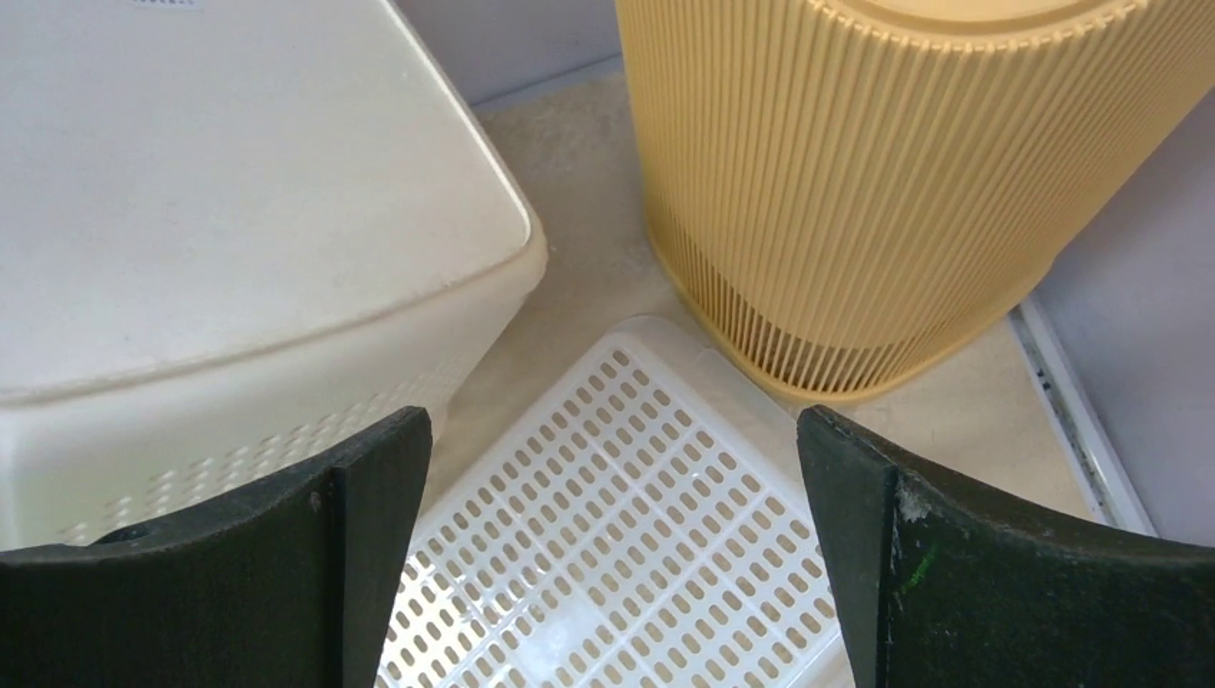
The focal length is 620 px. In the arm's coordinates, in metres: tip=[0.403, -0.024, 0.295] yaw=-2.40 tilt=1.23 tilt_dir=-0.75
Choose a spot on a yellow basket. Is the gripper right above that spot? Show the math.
Yellow basket: at (904, 172)
Spot straight below the gripper: (686, 494)
Offset right in the picture ≈ 0.087 m
Offset up in the picture ≈ 0.086 m
Picture right, in the arm's axes = (cos(yaw), sin(yaw)) = (cos(-2.40), sin(-2.40)) = (-0.737, -0.675)
Picture up, in the arm's axes = (-sin(yaw), cos(yaw)) = (0.675, -0.737)
Move = offset right × picture right + offset up × picture up = 0.087 × (-0.737, -0.675) + 0.086 × (0.675, -0.737) = (-0.006, -0.122) m
New position = tip + move = (0.403, -0.024) + (-0.006, -0.122) = (0.397, -0.146) m
Distance to move = √((-0.006)² + (-0.122)²) = 0.122 m
Lined up (within 0.02 m)? 0.122 ≥ 0.02, so no
